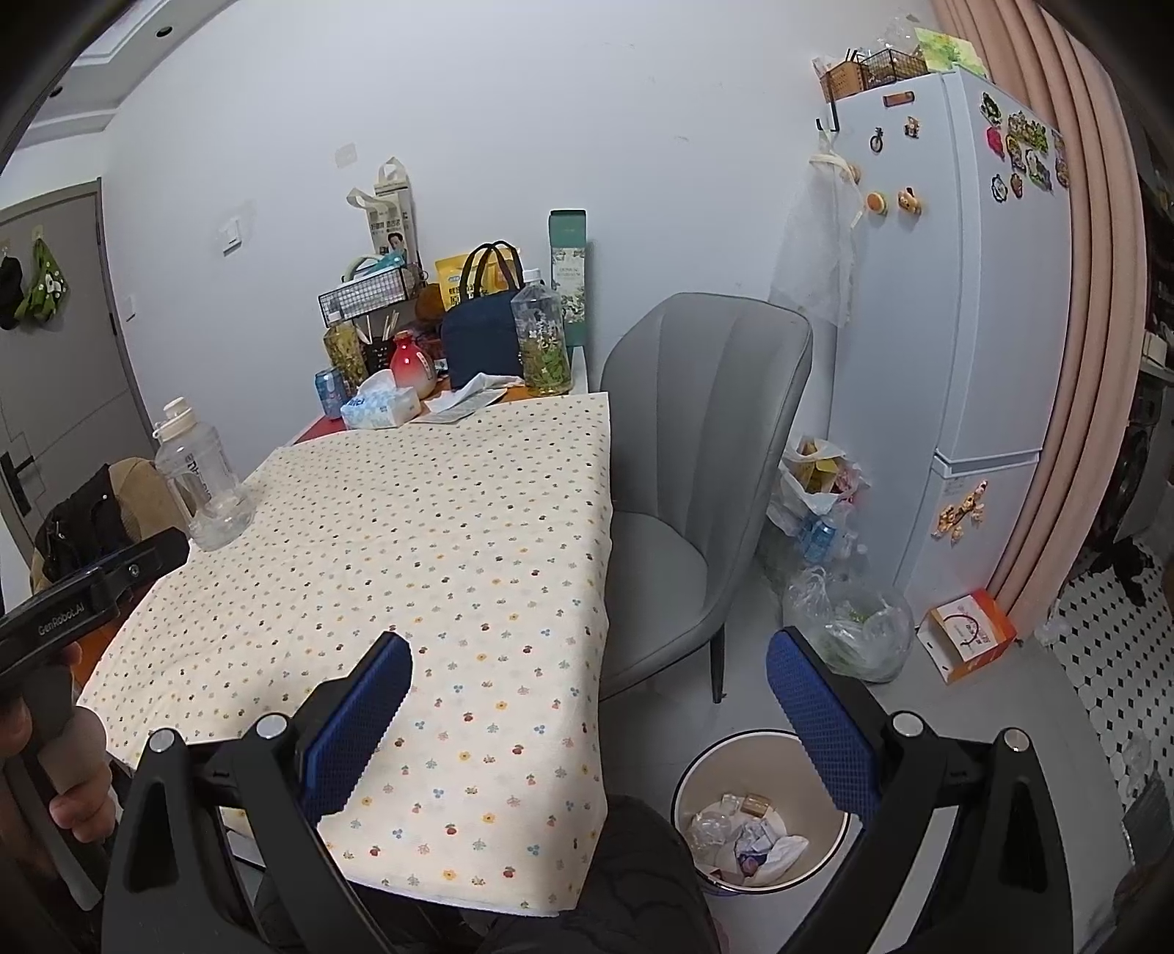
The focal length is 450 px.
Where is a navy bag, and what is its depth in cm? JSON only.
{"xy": [478, 332], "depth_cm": 82.2}
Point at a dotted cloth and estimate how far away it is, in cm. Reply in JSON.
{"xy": [467, 538], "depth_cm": 47.3}
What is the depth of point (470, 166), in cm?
89.6
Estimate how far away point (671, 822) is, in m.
0.458
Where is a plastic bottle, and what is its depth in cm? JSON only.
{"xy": [536, 306], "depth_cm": 72.3}
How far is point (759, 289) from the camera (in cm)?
107.3
